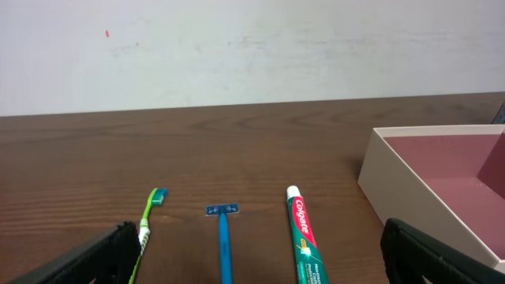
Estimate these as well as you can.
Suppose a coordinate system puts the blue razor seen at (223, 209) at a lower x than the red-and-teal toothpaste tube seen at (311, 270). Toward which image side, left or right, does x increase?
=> right
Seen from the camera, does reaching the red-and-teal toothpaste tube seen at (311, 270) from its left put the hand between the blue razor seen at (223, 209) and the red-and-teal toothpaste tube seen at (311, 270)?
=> yes
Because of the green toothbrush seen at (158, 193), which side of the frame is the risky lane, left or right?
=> left
